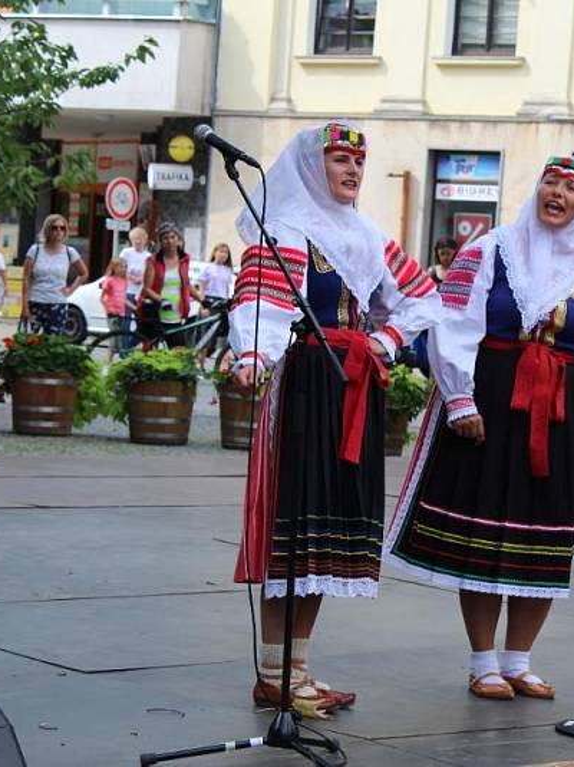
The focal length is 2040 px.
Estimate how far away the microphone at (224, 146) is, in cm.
593.0
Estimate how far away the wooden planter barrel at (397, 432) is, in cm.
1589.1
